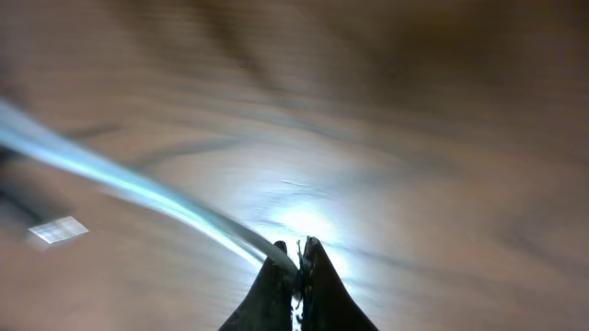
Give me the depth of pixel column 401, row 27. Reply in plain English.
Roughly 14.9 centimeters from the viewpoint.
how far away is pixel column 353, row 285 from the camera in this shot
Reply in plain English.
Estimated at 18.3 centimeters.
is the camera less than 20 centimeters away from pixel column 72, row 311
no
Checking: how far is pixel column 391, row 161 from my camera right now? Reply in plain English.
Somewhere near 16.4 centimeters.
